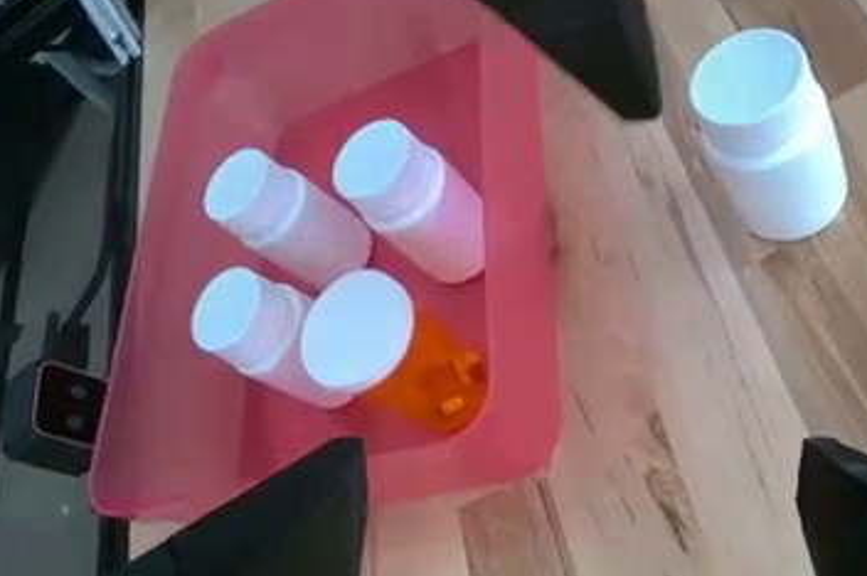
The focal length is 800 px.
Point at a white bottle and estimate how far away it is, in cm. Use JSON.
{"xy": [402, 185], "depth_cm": 30.0}
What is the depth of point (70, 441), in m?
0.386
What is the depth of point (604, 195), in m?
0.337
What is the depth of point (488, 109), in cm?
29.9
